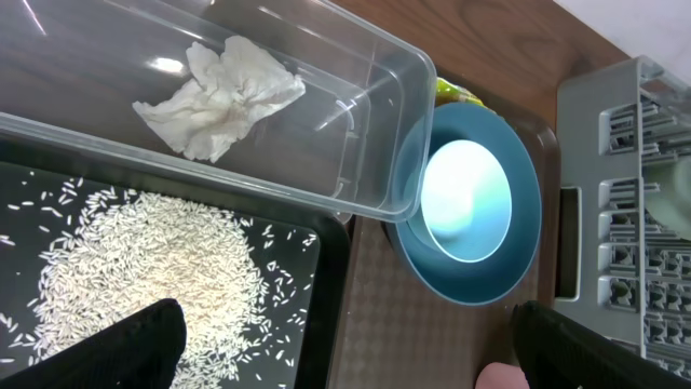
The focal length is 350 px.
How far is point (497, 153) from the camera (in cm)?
39.6
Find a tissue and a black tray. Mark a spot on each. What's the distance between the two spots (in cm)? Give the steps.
Tissue: pixel (243, 86), depth ≈ 27.1 cm
Black tray: pixel (58, 163), depth ≈ 23.5 cm
Difference in the image plane ≈ 13.1 cm
Depth difference = 27.1 - 23.5 = 3.6 cm
Straight-line distance = √(difference in the image plane² + depth difference²) = √(13.1² + 3.6²) = 13.6 cm
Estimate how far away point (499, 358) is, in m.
0.411
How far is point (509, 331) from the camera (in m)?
0.423
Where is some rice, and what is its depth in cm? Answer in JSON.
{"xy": [152, 241], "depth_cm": 25.8}
